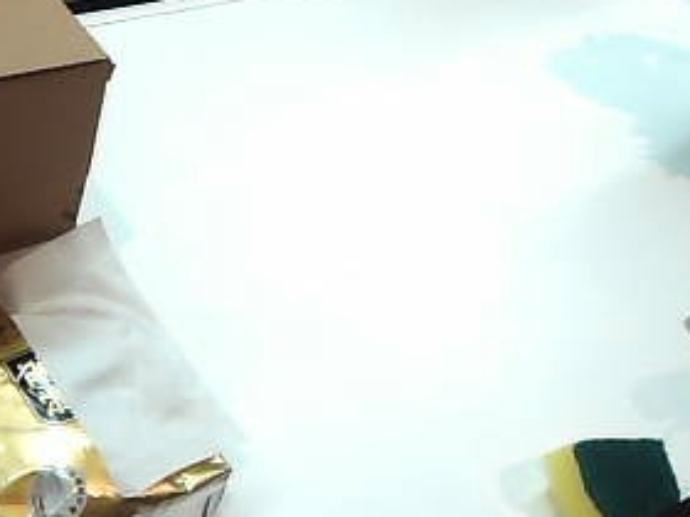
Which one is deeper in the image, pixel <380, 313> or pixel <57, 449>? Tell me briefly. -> That's pixel <380, 313>.
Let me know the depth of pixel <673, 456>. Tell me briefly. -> About 66.9 cm from the camera.
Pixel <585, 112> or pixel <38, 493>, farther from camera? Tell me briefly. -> Pixel <585, 112>, I'd say.
